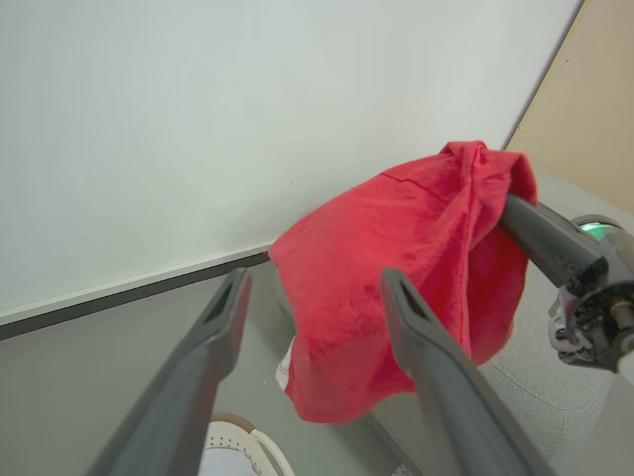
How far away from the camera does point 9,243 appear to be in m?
0.524

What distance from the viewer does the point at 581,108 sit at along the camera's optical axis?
1315 millimetres

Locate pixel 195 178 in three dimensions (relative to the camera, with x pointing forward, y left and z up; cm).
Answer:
(68.9, 26.0, 12.7)

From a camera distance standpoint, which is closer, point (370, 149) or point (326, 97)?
point (326, 97)

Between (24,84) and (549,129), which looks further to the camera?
(549,129)

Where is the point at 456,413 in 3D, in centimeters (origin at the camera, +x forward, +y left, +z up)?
(6.1, -2.7, -3.4)

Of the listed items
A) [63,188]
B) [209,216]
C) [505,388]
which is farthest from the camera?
[209,216]

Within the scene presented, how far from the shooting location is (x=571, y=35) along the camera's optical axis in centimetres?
127.3

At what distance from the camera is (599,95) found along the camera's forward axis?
1260 millimetres

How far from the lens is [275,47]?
64.8cm

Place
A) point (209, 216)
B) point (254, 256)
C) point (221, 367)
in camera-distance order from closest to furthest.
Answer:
point (221, 367), point (209, 216), point (254, 256)

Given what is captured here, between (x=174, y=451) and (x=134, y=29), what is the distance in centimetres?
62.2

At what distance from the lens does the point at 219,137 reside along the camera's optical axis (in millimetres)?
674

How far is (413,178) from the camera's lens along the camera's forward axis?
18.2 centimetres

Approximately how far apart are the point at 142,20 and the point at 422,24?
694 millimetres

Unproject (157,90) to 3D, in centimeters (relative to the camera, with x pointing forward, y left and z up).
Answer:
(55.5, 27.6, 25.6)

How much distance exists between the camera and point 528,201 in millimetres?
174

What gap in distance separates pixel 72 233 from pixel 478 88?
1.324 metres

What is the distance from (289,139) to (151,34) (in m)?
0.356

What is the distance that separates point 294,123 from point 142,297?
1.807ft

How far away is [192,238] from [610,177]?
160.8 centimetres

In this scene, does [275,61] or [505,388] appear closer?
[505,388]

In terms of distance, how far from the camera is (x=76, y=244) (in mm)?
599
